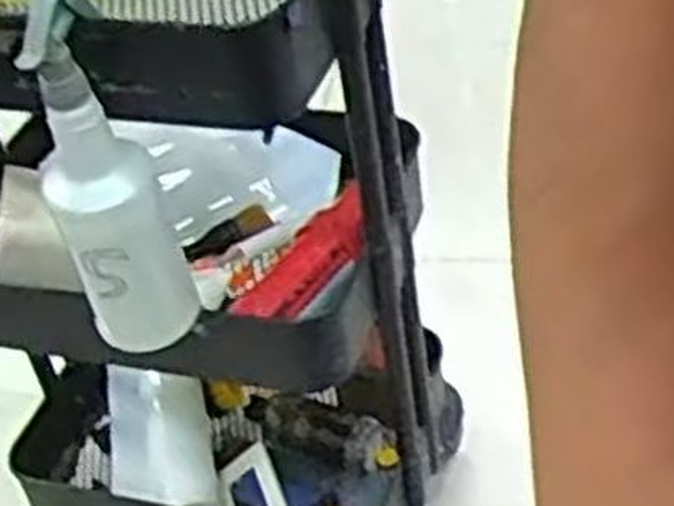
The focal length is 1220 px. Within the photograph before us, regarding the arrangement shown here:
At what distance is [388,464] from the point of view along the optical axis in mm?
1323

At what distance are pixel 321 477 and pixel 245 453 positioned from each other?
0.283 ft

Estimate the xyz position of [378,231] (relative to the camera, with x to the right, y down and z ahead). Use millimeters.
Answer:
(36, -19, 1071)

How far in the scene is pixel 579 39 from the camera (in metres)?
0.304

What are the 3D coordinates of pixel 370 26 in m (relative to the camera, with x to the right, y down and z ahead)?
(0.026, -0.174, 0.941)

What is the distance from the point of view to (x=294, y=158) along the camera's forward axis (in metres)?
1.231

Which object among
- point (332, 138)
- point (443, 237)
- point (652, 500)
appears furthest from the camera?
point (443, 237)

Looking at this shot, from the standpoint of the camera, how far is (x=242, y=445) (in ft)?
4.359

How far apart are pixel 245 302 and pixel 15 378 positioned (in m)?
0.710

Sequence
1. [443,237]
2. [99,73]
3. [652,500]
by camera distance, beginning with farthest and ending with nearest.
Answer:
[443,237] > [99,73] > [652,500]

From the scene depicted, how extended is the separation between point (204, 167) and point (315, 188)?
11.0cm

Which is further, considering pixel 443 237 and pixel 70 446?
pixel 443 237

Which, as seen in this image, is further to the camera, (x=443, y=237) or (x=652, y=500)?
(x=443, y=237)

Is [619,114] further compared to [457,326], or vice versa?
[457,326]

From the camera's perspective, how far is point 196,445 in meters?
1.260

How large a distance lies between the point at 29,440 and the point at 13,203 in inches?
15.48

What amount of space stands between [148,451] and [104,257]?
0.420 m

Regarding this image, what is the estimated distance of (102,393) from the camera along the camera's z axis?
4.575ft

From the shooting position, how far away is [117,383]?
1.371 metres

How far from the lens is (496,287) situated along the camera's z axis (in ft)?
6.033

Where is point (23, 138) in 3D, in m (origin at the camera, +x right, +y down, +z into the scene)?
(-0.308, -0.113, 1.220)

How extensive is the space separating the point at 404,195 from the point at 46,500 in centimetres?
51.8

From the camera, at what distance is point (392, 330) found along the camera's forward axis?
3.790 ft
